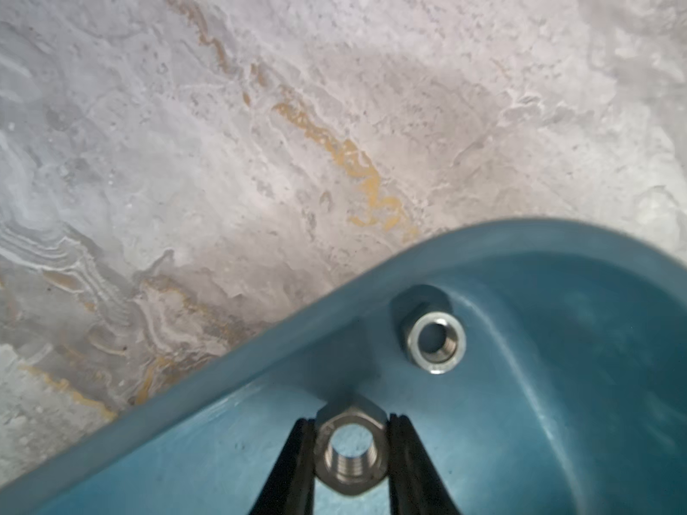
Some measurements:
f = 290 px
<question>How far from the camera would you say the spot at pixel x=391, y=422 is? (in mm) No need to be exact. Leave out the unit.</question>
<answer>86</answer>
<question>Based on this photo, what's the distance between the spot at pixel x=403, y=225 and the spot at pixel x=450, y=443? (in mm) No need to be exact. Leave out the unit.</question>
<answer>82</answer>
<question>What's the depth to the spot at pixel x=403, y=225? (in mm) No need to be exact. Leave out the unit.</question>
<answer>112</answer>
